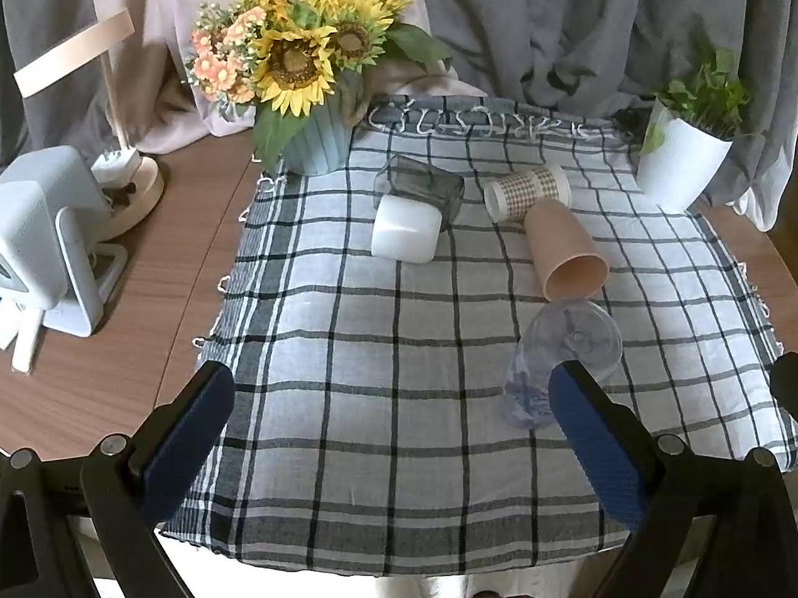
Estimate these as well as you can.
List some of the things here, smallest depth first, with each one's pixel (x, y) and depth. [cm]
1. white cup: [404, 229], 38.1 cm
2. green potted plant: [694, 123], 38.2 cm
3. pink cup: [568, 263], 39.2 cm
4. white plant pot: [678, 159], 42.7 cm
5. woven patterned cup: [510, 196], 42.8 cm
6. ribbed gray vase: [322, 146], 48.7 cm

